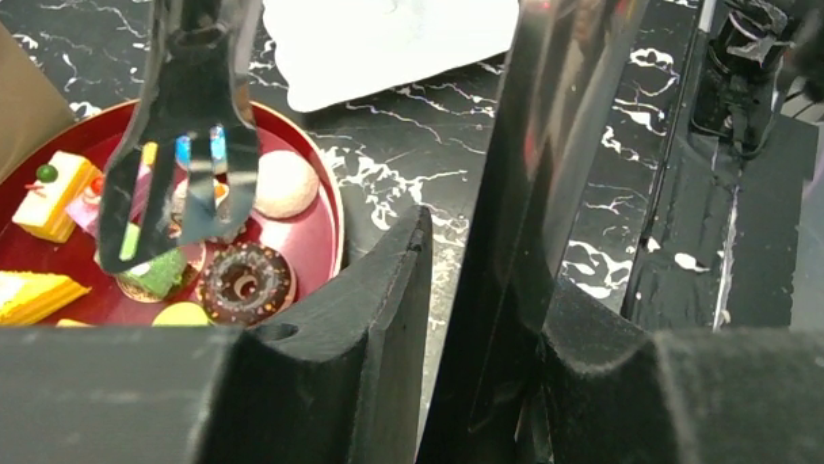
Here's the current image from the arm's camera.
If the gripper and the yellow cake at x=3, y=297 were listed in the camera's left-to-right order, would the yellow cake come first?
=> yes
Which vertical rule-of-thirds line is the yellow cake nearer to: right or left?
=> left
